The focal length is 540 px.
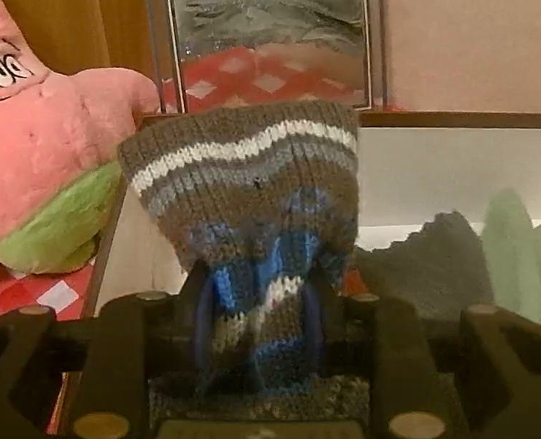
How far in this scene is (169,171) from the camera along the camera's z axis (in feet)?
0.400

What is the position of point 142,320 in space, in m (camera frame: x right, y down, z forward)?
(-0.023, 0.018, 0.094)

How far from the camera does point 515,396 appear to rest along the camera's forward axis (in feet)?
0.219

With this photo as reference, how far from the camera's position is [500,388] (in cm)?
7.3

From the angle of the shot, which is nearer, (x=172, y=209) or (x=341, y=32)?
(x=172, y=209)

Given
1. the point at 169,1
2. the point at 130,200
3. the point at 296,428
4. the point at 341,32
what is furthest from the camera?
the point at 341,32

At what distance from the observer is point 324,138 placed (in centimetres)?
12.4

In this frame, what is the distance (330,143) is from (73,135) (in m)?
0.283

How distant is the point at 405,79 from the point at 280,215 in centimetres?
47.1

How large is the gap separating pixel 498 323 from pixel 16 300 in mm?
393

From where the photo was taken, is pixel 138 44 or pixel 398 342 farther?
pixel 138 44

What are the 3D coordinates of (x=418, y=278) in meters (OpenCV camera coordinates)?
(0.100, 0.042, 0.358)

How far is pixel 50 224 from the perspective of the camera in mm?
364

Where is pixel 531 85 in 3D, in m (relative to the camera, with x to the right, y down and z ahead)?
(0.244, -0.118, 0.447)

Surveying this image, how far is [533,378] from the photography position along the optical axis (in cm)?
7.1

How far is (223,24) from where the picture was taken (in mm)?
453

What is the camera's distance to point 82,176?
36.9 centimetres

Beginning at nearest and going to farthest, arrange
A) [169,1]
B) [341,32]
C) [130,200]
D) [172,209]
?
[172,209] → [130,200] → [169,1] → [341,32]

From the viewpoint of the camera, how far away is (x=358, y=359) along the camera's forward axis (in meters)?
0.099

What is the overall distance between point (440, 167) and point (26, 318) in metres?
0.348

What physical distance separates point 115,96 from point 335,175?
0.332m

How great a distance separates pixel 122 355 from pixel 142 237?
0.950 ft

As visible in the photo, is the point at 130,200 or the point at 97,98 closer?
the point at 130,200
